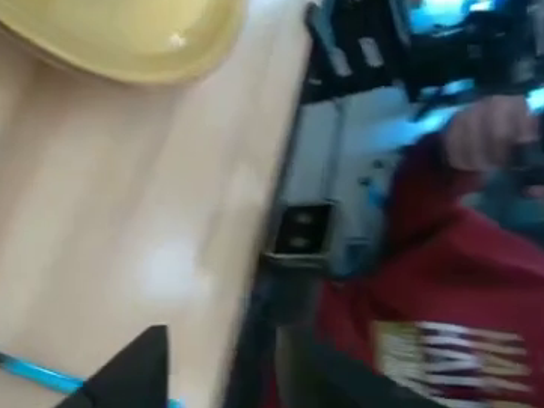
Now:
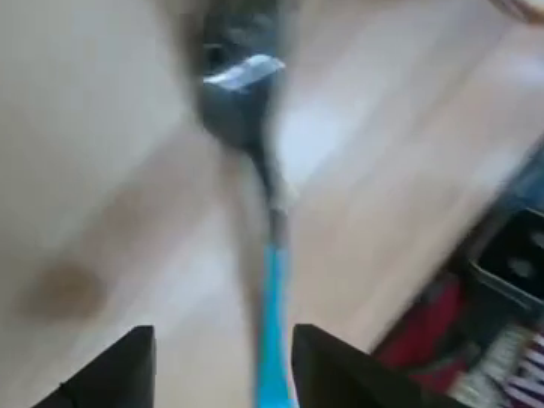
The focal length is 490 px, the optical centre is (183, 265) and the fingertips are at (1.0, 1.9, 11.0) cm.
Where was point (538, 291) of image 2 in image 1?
[315, 250]
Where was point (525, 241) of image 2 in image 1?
[295, 224]
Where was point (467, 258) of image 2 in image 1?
[266, 253]
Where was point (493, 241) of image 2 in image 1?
[279, 234]
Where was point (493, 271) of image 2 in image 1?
[285, 252]
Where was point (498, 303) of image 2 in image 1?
[299, 272]
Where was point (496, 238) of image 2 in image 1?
[280, 231]
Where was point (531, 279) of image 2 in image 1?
[307, 246]
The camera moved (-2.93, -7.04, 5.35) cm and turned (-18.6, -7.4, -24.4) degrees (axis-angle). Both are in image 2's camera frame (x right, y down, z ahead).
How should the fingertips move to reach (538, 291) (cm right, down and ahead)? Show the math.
Match in image 1: (315, 250)
Lens distortion: small
Corrected for the turn = (315, 250) rotated by (18.6, 7.4, 24.4) degrees = (421, 161)
Disparity in y = 161 - 291 = -130 px
Pixels from centre = 161 - 265 = -104 px
Depth = (focal length * move down - pixels from centre * move ahead) / disparity = (490 * (-7.04) - (-104) * 5.35) / (-130) = (-3449.6 - (-556.4)) / (-130) = -2893.2 / (-130) = 22.3 cm
Right of the camera ≈ 16.4 cm
Down from the camera ≈ 1.2 cm
Offset = (right, down, depth) - fingertips = (16.4, 1.2, 22.3) - (1.0, 1.9, 11.0) = (15.4, -0.7, 11.3) cm
Between the fingers? no
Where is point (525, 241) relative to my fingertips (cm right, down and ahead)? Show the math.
Match in image 1: (295, 224)
Lens distortion: small
Corrected for the turn = (295, 224) rotated by (18.6, 7.4, 24.4) degrees = (416, 125)
Disparity in y = 125 - 241 = -116 px
Pixels from centre = 125 - 265 = -140 px
Depth = (focal length * move down - pixels from centre * move ahead) / disparity = (490 * (-7.04) - (-140) * 5.35) / (-116) = (-3449.6 - (-749)) / (-116) = -2700.6 / (-116) = 23.3 cm
Right of the camera ≈ 16.5 cm
Down from the camera ≈ -1.2 cm
Offset = (right, down, depth) - fingertips = (16.5, -1.2, 23.3) - (1.0, 1.9, 11.0) = (15.5, -3.1, 12.3) cm
Between the fingers? no
